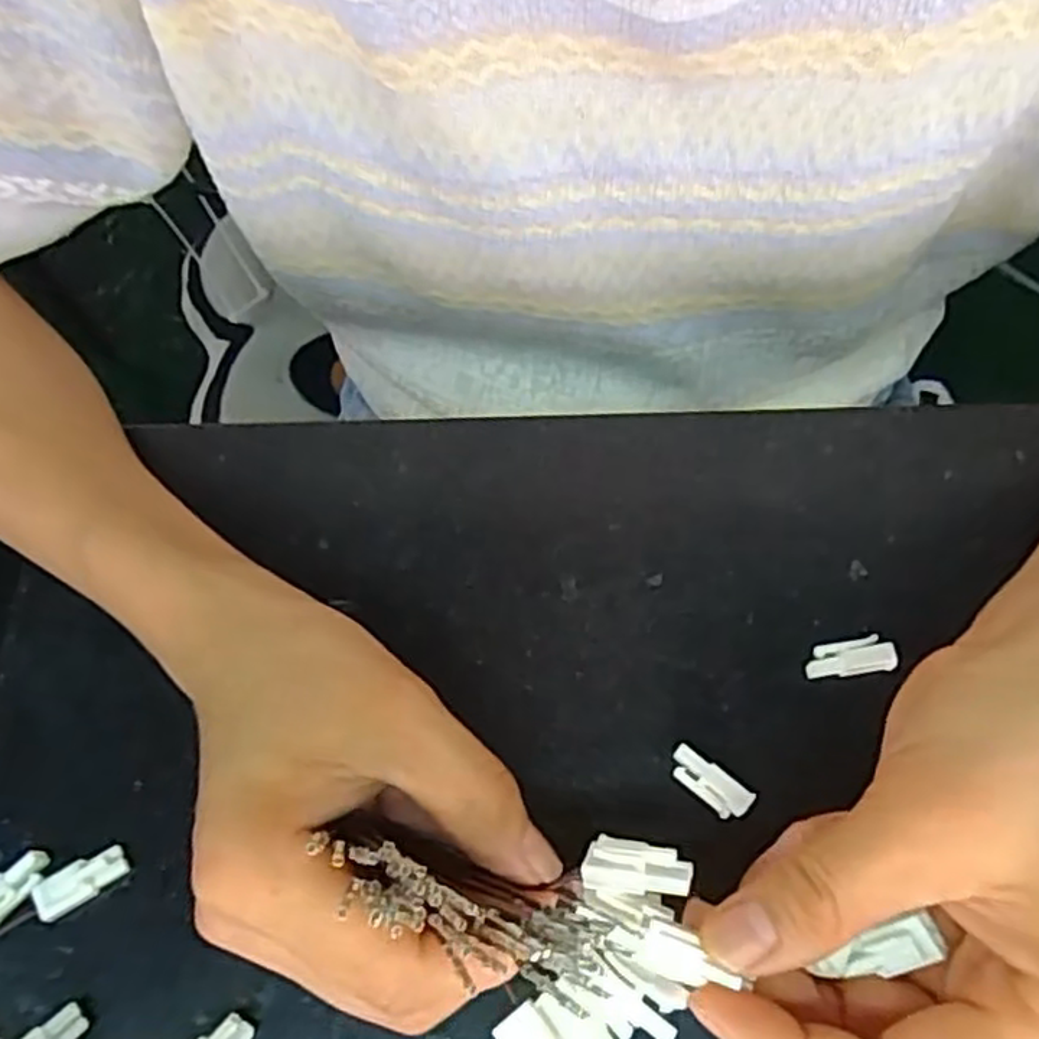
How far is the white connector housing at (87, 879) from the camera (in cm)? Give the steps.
Opposite edges: (34, 909), (125, 855)
Real span: about 3.1 cm
Apparent span = sqrt((125 - 34)^2 + (909 - 855)^2) = 106 px
Focal length: about 870 px
Depth = focal length * real span / apparent span = 870 * 3.1 / 106 = 25.4 cm
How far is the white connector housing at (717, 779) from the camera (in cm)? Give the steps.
Opposite edges: (672, 756), (747, 813)
Real span: about 2.8 cm
Apparent span = sqrt((747 - 672)^2 + (813 - 756)^2) = 94 px
Depth = focal length * real span / apparent span = 870 * 2.8 / 94 = 25.9 cm
